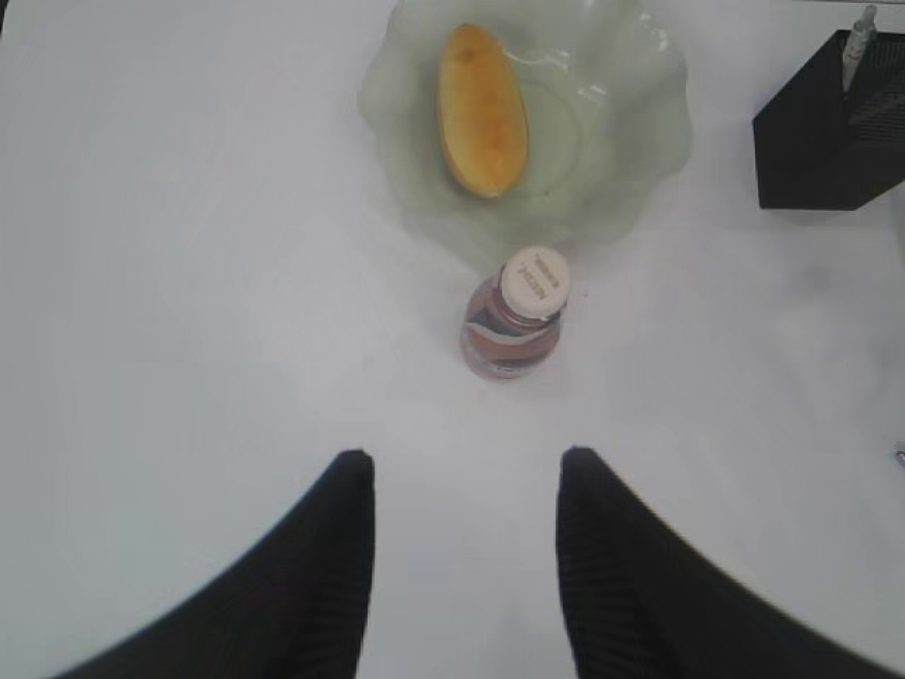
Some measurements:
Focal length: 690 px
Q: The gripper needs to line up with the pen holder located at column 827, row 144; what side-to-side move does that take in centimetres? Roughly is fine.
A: My estimate is 22 centimetres to the right.
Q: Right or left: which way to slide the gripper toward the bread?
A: I'd say right.
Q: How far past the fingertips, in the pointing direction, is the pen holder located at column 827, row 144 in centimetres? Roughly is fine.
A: 33 centimetres more.
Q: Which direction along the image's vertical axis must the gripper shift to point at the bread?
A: Up.
